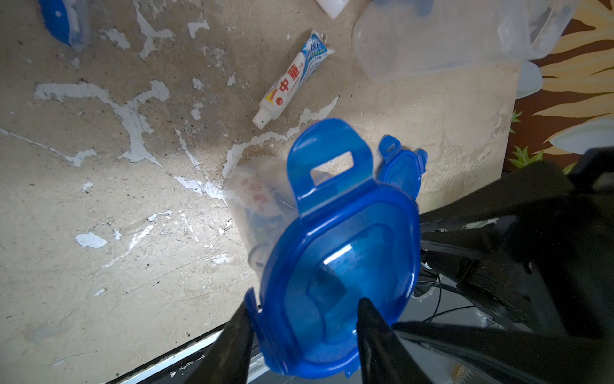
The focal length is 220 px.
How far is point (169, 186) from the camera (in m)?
0.179
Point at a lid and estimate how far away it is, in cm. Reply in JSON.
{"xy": [346, 252], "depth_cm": 8.4}
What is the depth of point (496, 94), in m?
0.379
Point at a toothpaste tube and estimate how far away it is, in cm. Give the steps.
Pixel: (314, 52)
Edge pixels: (253, 122), (322, 42)
Size in the image = √((322 − 253)² + (122 − 42)²) = 106 px
Actual size ≈ 9.2 cm
Depth = focal length × actual size / size in the image = 220 × 9.2 / 106 = 19.1 cm
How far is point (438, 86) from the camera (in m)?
0.303
